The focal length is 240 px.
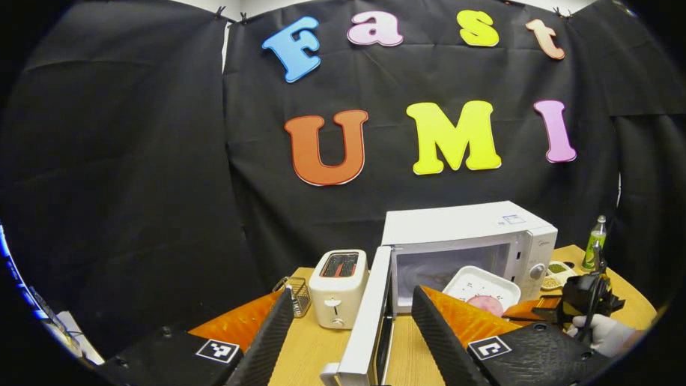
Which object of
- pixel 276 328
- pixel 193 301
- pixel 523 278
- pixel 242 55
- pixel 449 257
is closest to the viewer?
pixel 276 328

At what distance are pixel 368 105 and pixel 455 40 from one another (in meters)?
0.507

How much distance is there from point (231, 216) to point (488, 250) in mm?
869

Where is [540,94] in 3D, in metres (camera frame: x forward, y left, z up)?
(0.643, -0.796, 0.454)

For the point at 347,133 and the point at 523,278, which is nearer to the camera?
the point at 523,278

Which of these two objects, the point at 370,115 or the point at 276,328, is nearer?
the point at 276,328

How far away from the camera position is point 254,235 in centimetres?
90.5

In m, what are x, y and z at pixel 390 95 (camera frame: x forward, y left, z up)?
(0.793, -0.169, 0.403)

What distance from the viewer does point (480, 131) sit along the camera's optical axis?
752 millimetres

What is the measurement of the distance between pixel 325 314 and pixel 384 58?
96.6 cm

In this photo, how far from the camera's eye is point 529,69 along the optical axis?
634mm

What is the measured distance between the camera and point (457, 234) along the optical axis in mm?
448

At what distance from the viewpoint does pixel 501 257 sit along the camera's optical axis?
0.454 meters

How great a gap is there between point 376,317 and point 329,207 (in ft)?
2.044

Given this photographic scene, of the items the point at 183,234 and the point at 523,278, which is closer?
the point at 523,278

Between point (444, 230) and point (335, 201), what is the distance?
1.478ft

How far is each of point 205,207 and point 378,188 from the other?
24.92 inches

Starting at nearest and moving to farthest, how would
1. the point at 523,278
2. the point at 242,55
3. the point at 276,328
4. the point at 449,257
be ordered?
the point at 276,328 → the point at 523,278 → the point at 449,257 → the point at 242,55

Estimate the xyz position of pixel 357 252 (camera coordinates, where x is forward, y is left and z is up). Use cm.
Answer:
(61.8, -3.7, -17.9)

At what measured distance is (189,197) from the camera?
0.718 meters

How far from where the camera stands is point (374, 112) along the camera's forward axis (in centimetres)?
81.0

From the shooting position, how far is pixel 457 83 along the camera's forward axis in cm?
74.2

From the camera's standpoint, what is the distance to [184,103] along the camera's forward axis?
2.216 feet
